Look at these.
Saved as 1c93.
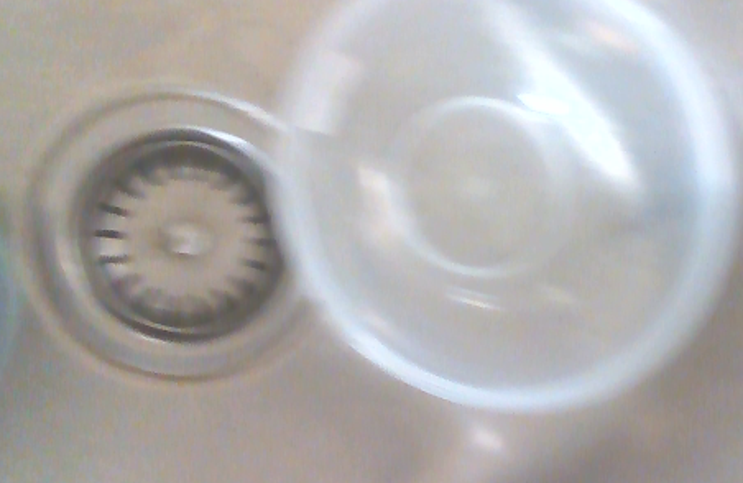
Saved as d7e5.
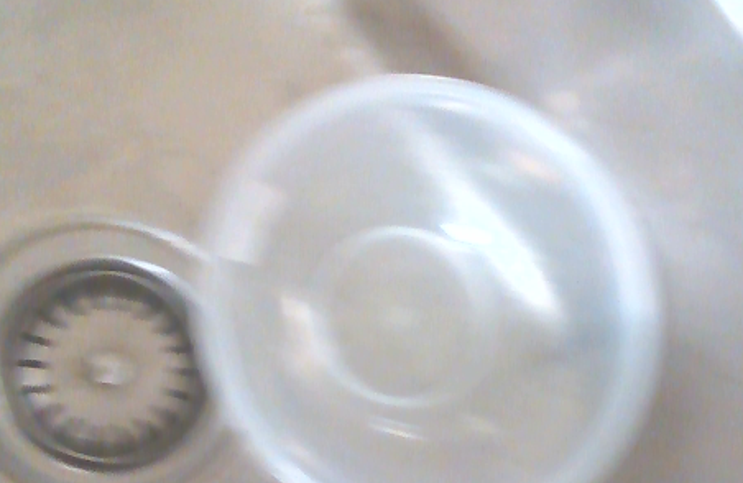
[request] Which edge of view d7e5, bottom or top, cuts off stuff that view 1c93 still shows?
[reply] bottom
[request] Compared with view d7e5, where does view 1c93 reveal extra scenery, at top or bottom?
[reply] bottom
